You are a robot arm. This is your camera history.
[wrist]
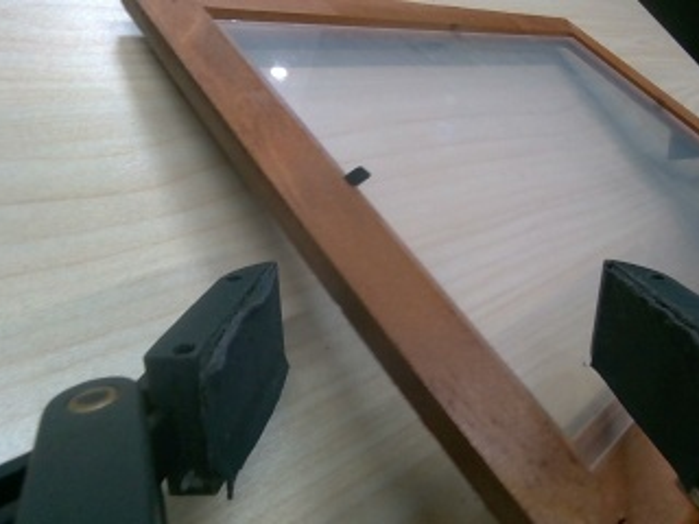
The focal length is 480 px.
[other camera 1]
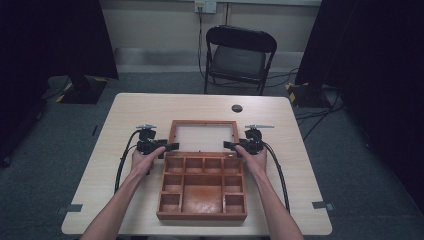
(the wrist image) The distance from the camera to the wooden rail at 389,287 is 9.4 cm.
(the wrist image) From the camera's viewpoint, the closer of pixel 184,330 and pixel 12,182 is pixel 184,330.
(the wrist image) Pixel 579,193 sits 20.9 cm from the camera.
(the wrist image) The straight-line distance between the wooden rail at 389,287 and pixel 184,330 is 4.0 cm.
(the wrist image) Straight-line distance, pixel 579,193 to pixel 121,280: 18.8 cm.
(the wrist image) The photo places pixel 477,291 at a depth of 15.0 cm.
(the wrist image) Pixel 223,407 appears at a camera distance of 7.0 cm.
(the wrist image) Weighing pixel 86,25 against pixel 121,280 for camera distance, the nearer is pixel 121,280.
